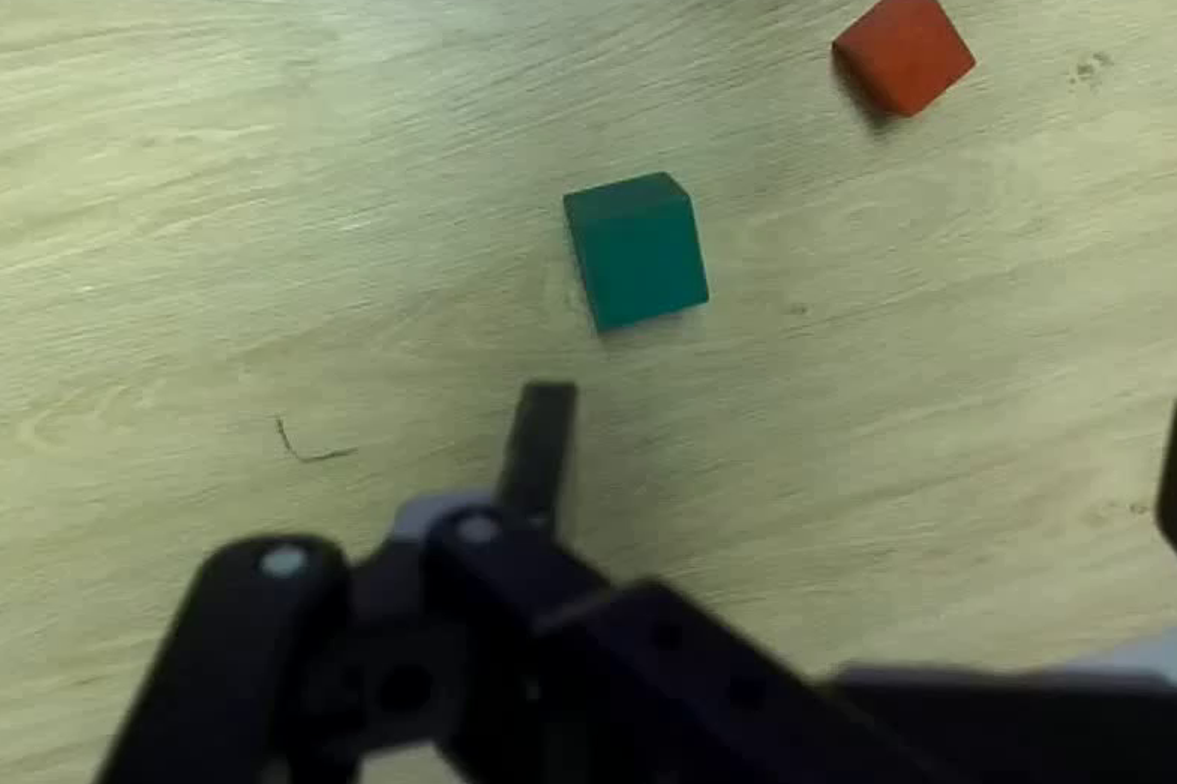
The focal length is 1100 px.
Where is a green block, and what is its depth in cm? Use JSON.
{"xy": [645, 260], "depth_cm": 47.7}
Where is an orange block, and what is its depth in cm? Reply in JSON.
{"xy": [907, 59], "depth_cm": 48.4}
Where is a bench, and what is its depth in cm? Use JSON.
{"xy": [125, 282], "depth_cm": 47.8}
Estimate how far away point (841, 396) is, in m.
0.578
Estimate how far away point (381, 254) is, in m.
0.498
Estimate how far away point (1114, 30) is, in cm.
54.1
